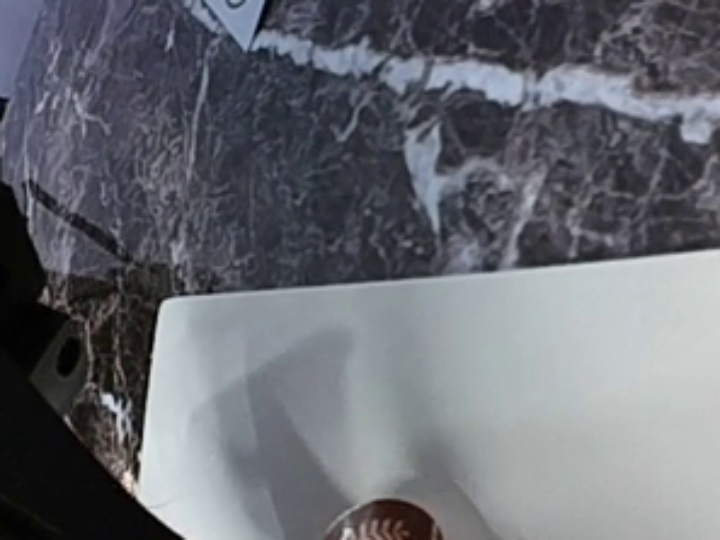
(1) Between the point at (541,185) and the point at (360,408), which is nearer the lens?
Solution: The point at (541,185)
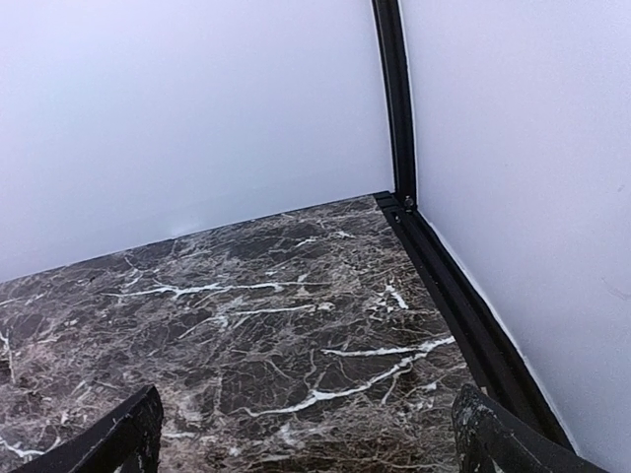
(2) Between the point at (269,138) and the point at (543,154), which is nearer the lens?
Solution: The point at (543,154)
